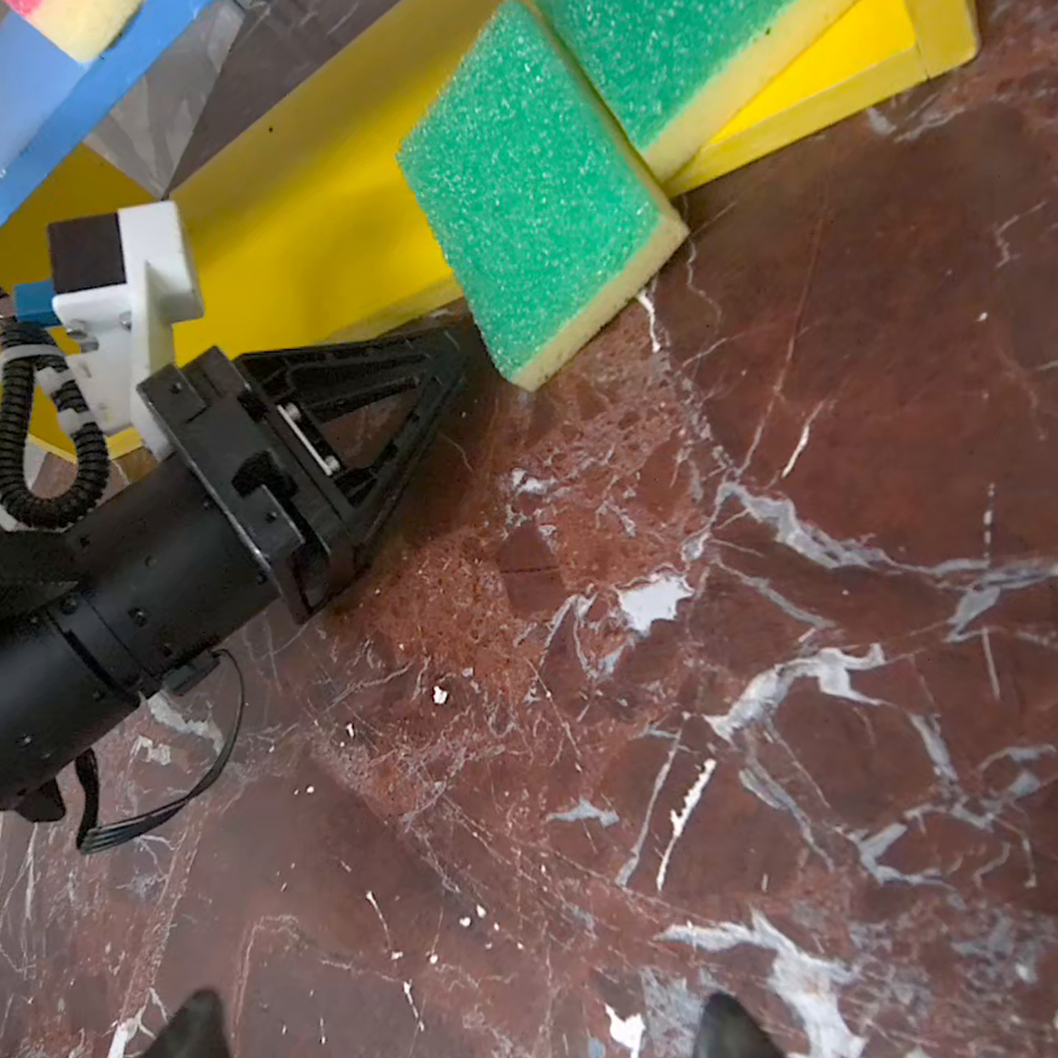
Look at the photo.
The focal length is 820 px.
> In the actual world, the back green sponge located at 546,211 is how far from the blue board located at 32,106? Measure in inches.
7.8 inches or so.
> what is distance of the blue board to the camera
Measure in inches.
Somewhere near 12.0 inches.
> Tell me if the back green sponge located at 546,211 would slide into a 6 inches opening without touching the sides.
yes
